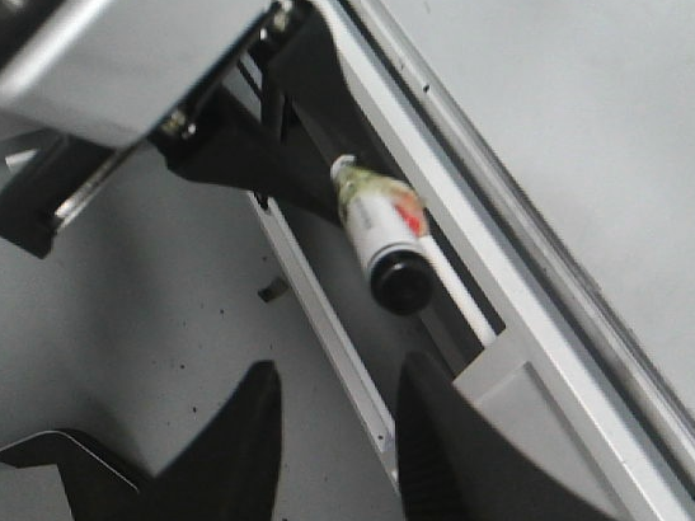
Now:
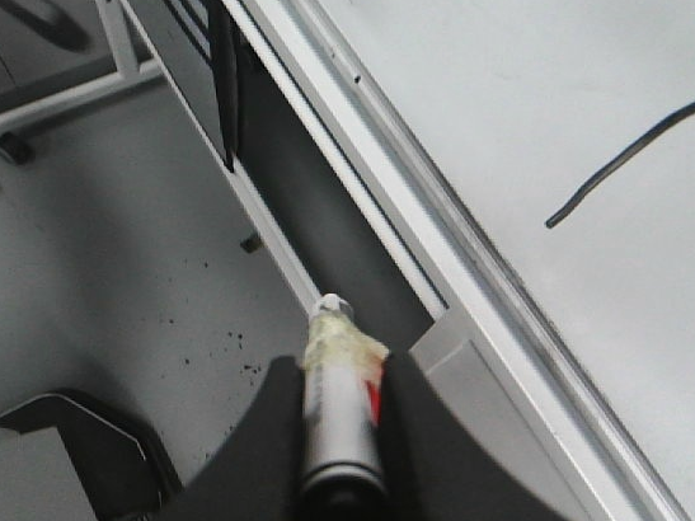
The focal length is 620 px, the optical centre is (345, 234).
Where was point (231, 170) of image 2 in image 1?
[265, 208]
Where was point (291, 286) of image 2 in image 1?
[317, 326]
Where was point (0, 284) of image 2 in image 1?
[14, 316]
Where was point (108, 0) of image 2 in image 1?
hidden
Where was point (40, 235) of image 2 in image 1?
[58, 271]
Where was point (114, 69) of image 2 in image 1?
hidden
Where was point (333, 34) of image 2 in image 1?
[403, 45]
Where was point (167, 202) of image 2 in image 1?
[188, 246]
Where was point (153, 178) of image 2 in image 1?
[176, 222]
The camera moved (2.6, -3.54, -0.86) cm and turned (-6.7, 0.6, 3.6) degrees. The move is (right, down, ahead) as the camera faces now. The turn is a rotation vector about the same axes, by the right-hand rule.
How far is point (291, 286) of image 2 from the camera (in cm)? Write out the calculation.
Same point in image 1: (317, 326)
Lens distortion: small
Without the rotation = (317, 326) rotated by (6.7, -0.6, -3.6) degrees = (314, 255)
Parallax in y = 255 - 286 = -31 px
Pixels from centre = 255 - 234 = 21 px
Depth = (focal length * move down - pixels from centre * move ahead) / parallax = (620 * (-3.54) - 21 * (-0.86)) / (-31) = (-2194.8 - (-18.06)) / (-31) = -2176.74 / (-31) = 70.2 cm
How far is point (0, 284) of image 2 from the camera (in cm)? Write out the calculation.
Same point in image 1: (14, 316)
Lens distortion: small
Without the rotation = (14, 316) rotated by (6.7, -0.6, -3.6) degrees = (13, 264)
Parallax in y = 264 - 284 = -20 px
Pixels from centre = 264 - 234 = 30 px
Depth = (focal length * move down - pixels from centre * move ahead) / parallax = (620 * (-3.54) - 30 * (-0.86)) / (-20) = (-2194.8 - (-25.8)) / (-20) = -2169 / (-20) = 108.5 cm
